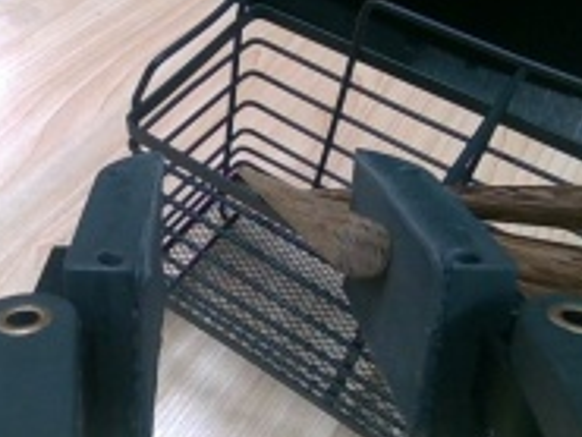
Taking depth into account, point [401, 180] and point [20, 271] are 0.263 meters apart.
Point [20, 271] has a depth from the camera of 0.315 meters.
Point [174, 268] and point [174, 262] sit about 0.004 meters from each other.
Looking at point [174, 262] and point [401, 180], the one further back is point [174, 262].
